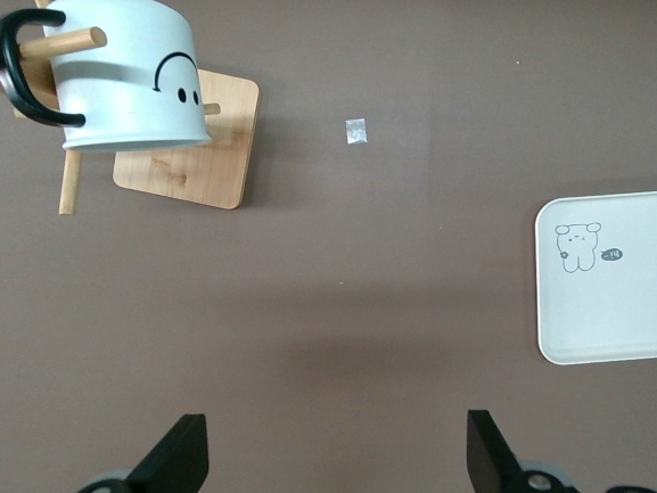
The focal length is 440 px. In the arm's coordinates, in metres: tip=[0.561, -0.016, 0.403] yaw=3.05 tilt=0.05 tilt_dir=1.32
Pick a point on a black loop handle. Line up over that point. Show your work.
Black loop handle: at (18, 101)
Going straight down, the gripper lands at: (362, 259)
Gap right in the image ≈ -0.185 m
Gap up in the image ≈ 0.139 m
Image right, in the arm's axes = (cos(yaw), sin(yaw)) = (cos(3.05), sin(3.05)) = (-0.996, 0.091)
Image up, in the arm's axes = (-sin(yaw), cos(yaw)) = (-0.091, -0.996)
Move = gap right · image right + gap up · image up = -0.185 · (-0.996, 0.091) + 0.139 · (-0.091, -0.996) = (0.172, -0.155) m
Goal = tip + move = (0.561, -0.016) + (0.172, -0.155) = (0.733, -0.171) m
Distance to move = √(0.172² + (-0.155)²) = 0.232 m
Lined up to begin with (within 0.02 m)? 0.232 ≥ 0.02, so no
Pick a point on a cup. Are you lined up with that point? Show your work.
Cup: at (130, 96)
Going straight down, the gripper lands at: (362, 259)
Gap right in the image ≈ -0.135 m
Gap up in the image ≈ 0.146 m
Image right, in the arm's axes = (cos(yaw), sin(yaw)) = (cos(3.05), sin(3.05)) = (-0.996, 0.091)
Image up, in the arm's axes = (-sin(yaw), cos(yaw)) = (-0.091, -0.996)
Move = gap right · image right + gap up · image up = -0.135 · (-0.996, 0.091) + 0.146 · (-0.091, -0.996) = (0.121, -0.158) m
Goal = tip + move = (0.561, -0.016) + (0.121, -0.158) = (0.682, -0.174) m
Distance to move = √(0.121² + (-0.158)²) = 0.199 m
Lined up (within 0.02 m)? 0.199 ≥ 0.02, so no
